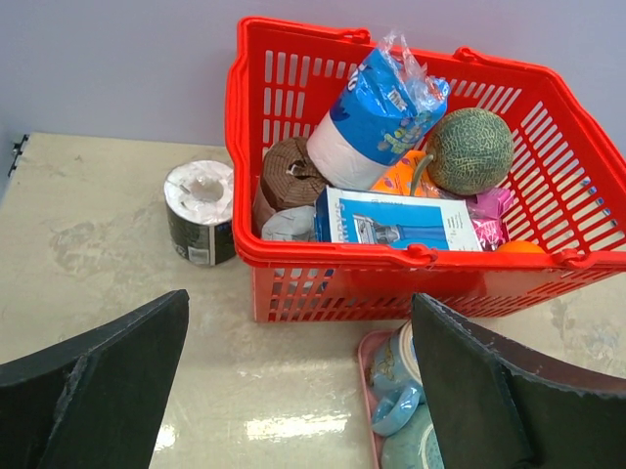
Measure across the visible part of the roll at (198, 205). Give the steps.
Actual size ≈ 13.4 cm
Endpoints: (198, 161), (200, 265)
Size in pixels = sqrt((200 - 198)^2 + (265 - 161)^2) = 104 px
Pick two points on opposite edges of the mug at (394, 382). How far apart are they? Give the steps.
Actual size ≈ 9.2 cm
Endpoints: (390, 336), (399, 428)
Size in pixels = sqrt((399 - 390)^2 + (428 - 336)^2) = 92 px
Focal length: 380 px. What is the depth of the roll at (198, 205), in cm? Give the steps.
Distance = focal length * actual size / size in pixels = 380 * 13.4 / 104 = 49.0 cm
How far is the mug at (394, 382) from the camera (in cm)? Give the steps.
Distance = focal length * actual size / size in pixels = 380 * 9.2 / 92 = 38.0 cm
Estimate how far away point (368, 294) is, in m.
0.412
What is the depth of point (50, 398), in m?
0.070
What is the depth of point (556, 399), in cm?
6.0
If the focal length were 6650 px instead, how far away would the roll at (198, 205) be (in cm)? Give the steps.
Distance = focal length * actual size / size in pixels = 6650 * 13.4 / 104 = 856.8 cm
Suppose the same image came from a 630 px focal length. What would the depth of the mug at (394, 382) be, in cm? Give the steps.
Distance = focal length * actual size / size in pixels = 630 * 9.2 / 92 = 63.0 cm
